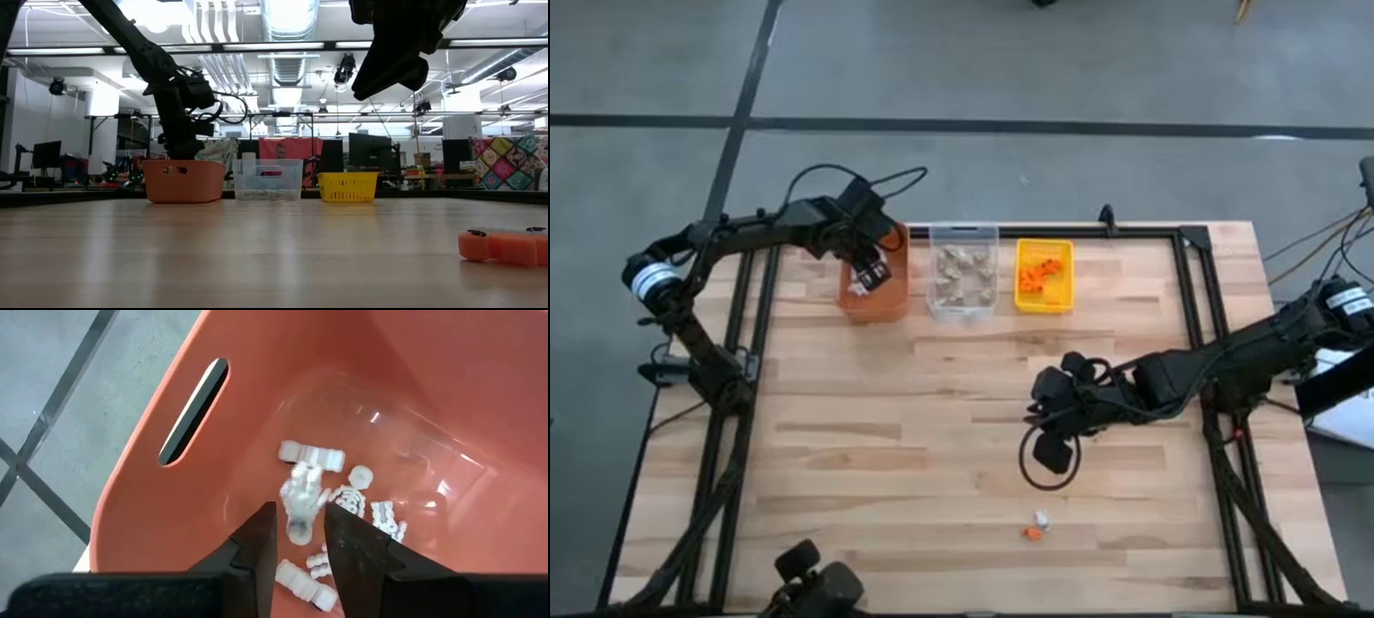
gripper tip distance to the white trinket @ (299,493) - 3cm
